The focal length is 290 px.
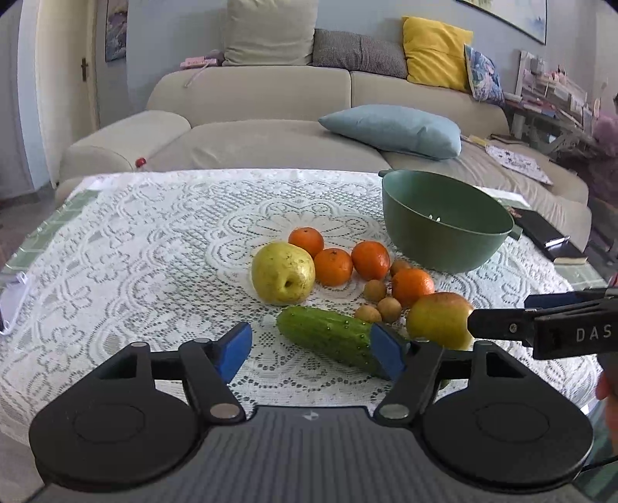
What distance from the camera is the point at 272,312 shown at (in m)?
0.284

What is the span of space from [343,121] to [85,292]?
0.814 metres

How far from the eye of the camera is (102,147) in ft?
2.122

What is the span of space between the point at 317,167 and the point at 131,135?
0.651 meters

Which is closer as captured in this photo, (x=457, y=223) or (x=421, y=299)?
(x=421, y=299)

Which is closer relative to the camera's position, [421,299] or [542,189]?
[421,299]

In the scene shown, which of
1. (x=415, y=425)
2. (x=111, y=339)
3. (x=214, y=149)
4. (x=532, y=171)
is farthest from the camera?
(x=532, y=171)

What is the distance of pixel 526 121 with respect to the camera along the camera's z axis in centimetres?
124.6

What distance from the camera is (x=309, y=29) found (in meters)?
1.091

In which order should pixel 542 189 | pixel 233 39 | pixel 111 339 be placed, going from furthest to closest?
1. pixel 233 39
2. pixel 542 189
3. pixel 111 339

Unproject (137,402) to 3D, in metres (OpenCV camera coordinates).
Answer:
(-0.043, 0.036, 0.056)

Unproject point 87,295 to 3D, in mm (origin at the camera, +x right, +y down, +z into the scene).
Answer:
(-270, 45, 270)

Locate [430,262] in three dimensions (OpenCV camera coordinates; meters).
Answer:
(0.146, 0.005, 0.329)

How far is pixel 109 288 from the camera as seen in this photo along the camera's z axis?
28.6 centimetres

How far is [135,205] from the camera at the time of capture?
460 millimetres

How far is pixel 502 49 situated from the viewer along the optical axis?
113.9cm

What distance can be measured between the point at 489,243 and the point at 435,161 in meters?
0.605

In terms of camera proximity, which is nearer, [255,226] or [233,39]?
[255,226]

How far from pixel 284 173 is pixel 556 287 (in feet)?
1.861

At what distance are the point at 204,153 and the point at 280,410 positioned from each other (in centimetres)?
76.9

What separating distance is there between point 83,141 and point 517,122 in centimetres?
213.3

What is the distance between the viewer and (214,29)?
1.078 m

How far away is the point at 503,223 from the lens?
0.346 meters
